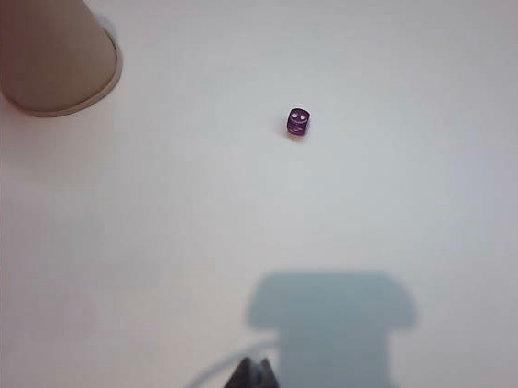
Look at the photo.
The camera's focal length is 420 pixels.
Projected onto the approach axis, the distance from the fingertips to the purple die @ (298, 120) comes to 175 millimeters.
